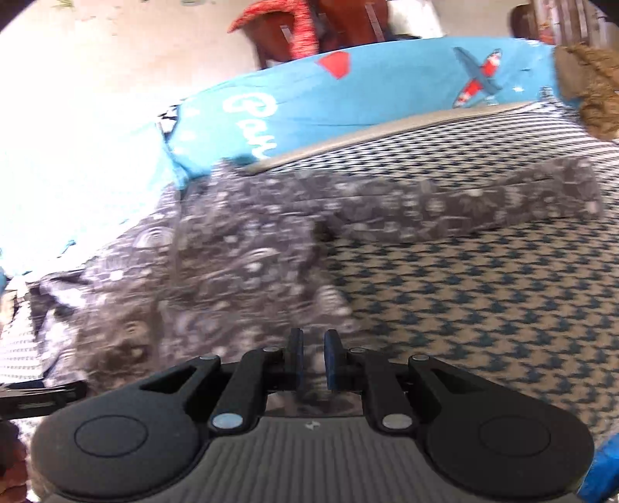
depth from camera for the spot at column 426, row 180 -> 340mm.
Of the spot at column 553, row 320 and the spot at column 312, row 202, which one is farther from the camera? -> The spot at column 312, row 202.
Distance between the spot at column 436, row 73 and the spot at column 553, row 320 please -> 495mm.
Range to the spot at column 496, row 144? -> 355mm.
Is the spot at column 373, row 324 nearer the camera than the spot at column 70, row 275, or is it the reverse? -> The spot at column 373, row 324.
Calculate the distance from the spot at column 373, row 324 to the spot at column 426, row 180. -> 217mm.
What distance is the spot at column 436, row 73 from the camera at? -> 427mm.
